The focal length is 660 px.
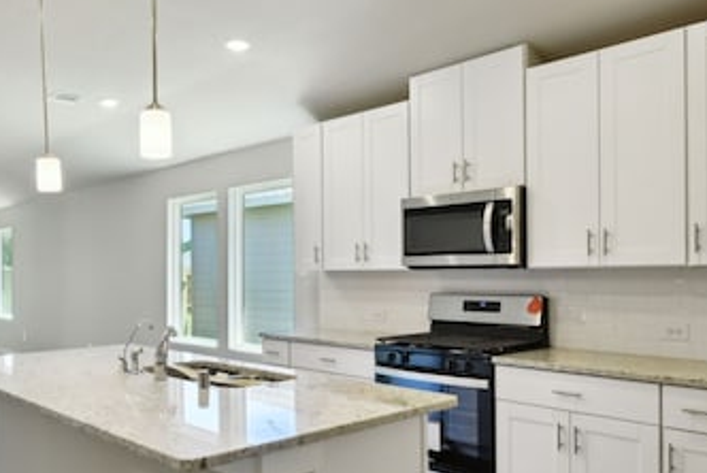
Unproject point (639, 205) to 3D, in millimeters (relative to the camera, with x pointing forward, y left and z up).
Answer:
(3121, -1230, 122)

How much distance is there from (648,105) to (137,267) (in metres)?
5.24

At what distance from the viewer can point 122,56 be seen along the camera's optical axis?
11.8ft

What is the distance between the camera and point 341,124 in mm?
4312

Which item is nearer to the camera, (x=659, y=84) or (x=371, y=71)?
(x=659, y=84)

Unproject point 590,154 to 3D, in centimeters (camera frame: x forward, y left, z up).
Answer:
(327, -107, 37)

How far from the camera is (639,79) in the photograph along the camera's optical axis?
314 cm

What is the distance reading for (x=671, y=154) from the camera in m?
3.04

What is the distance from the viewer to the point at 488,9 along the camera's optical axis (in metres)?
3.17

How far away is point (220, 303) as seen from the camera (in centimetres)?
585

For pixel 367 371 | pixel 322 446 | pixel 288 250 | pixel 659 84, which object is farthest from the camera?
pixel 288 250

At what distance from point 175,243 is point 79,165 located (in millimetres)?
1287

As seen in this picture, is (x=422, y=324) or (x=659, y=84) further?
(x=422, y=324)

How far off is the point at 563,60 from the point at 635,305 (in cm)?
122

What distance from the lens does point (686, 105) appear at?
3.02 meters

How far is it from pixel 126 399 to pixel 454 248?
2.14 meters

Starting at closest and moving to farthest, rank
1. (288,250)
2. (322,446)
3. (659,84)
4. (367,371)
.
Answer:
(322,446) → (659,84) → (367,371) → (288,250)

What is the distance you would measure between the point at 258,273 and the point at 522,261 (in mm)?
2710

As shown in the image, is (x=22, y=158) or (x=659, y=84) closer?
(x=659, y=84)

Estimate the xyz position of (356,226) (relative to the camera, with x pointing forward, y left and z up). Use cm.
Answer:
(423, 0, 5)

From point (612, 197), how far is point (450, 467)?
1492mm

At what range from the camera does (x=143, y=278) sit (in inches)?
265

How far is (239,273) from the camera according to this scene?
5762 mm
